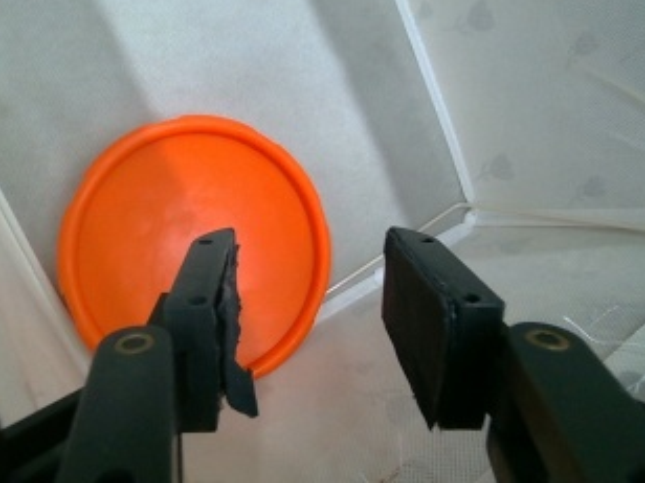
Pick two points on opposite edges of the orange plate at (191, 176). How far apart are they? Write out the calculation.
True span ≈ 14.0 cm
Edge pixels: (65, 217), (330, 262)
Span in pixels = sqrt((330 - 65)^2 + (262 - 217)^2) = 269 px
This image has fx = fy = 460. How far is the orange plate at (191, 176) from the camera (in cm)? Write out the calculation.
Distance from the camera = focal length * true span / span in pixels = 460 * 14.0 / 269 = 23.9 cm
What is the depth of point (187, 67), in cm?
25.6
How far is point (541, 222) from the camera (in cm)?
27.0
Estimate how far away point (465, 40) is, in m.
0.27
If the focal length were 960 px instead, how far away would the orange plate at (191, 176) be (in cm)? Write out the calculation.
Distance from the camera = focal length * true span / span in pixels = 960 * 14.0 / 269 = 50.0 cm
